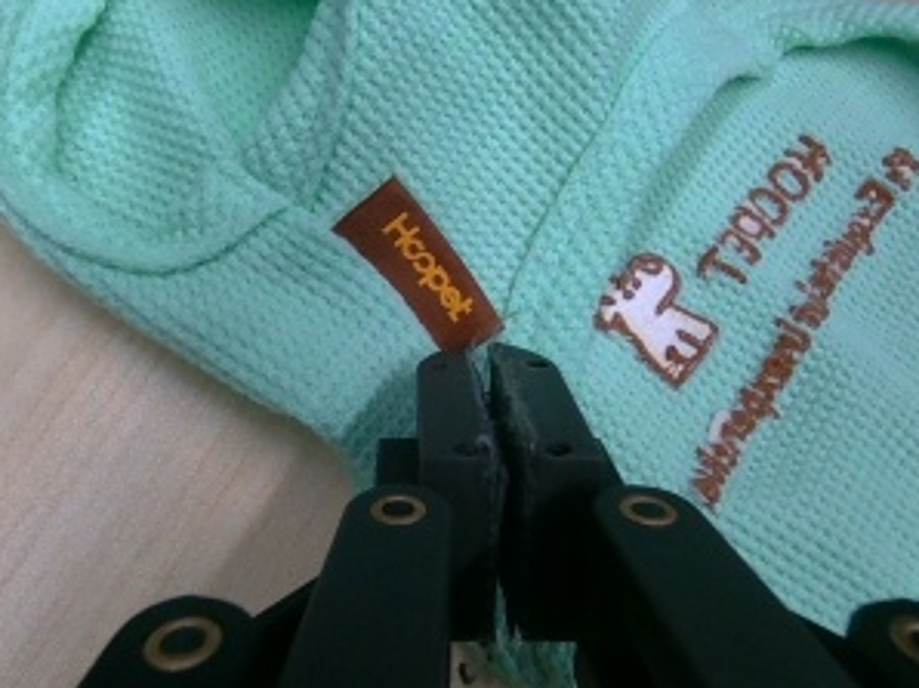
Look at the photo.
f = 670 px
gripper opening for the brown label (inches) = 0.4
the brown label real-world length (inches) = 1.1
